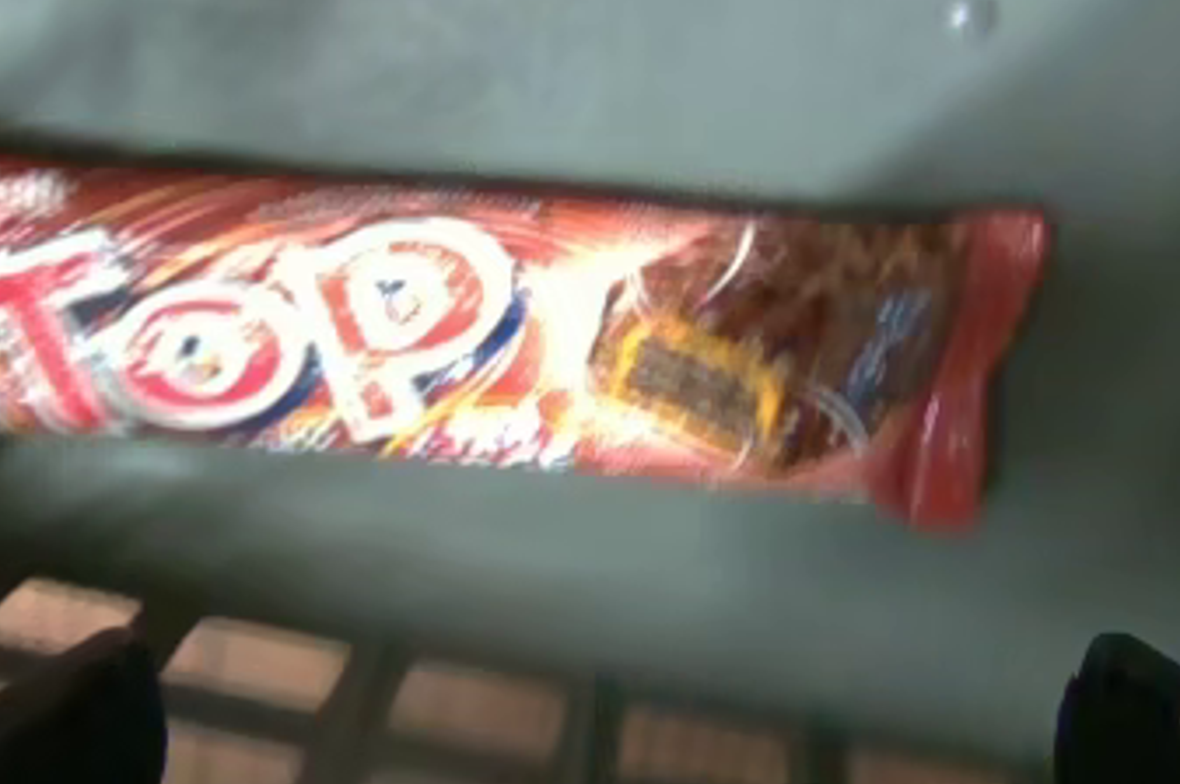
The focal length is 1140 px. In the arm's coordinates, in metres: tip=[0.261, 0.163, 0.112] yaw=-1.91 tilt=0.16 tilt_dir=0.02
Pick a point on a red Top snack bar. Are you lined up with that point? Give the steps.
Red Top snack bar: pixel (474, 348)
Going straight down, the gripper lands at: (626, 373)
Error right in the picture: about -0.022 m
Error up in the picture: about 0.003 m
Picture right, in the arm's axes = (cos(yaw), sin(yaw)) = (cos(-1.91), sin(-1.91)) = (-0.333, -0.943)
Picture up, in the arm's axes = (-sin(yaw), cos(yaw)) = (0.943, -0.333)
Move = error right * picture right + error up * picture up = -0.022 * (-0.333, -0.943) + 0.003 * (0.943, -0.333) = (0.010, 0.020) m
New position = tip + move = (0.261, 0.163) + (0.010, 0.020) = (0.271, 0.183) m
Length of the move = sqrt(0.010^2 + 0.020^2) = 0.022 m
Lined up (within 0.02 m)? 0.022 >= 0.02, so no
